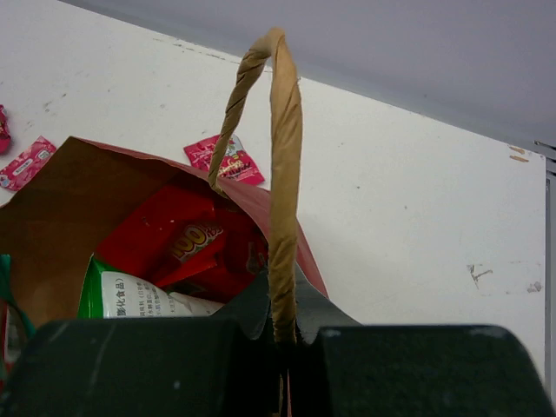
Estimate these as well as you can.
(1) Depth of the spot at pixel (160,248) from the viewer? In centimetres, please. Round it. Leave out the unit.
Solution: 28
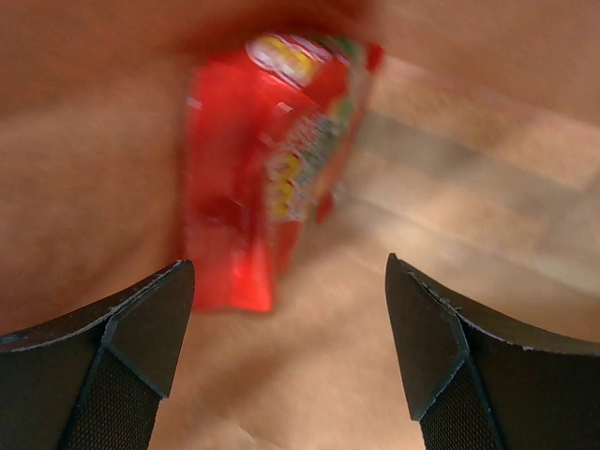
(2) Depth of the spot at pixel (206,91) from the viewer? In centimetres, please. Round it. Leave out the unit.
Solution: 16
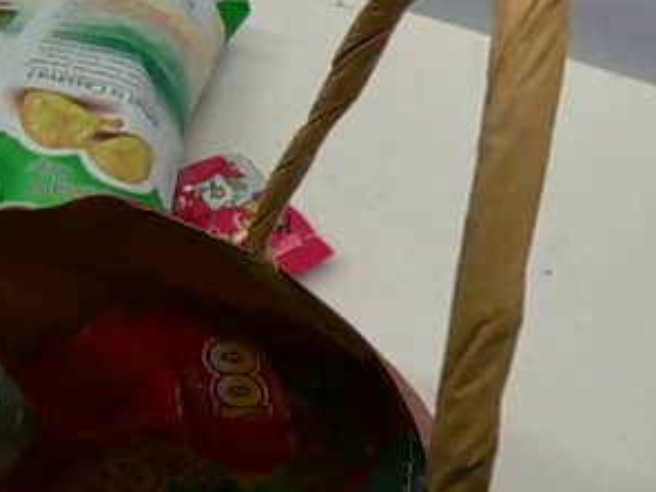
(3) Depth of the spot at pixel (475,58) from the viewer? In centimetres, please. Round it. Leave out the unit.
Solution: 63
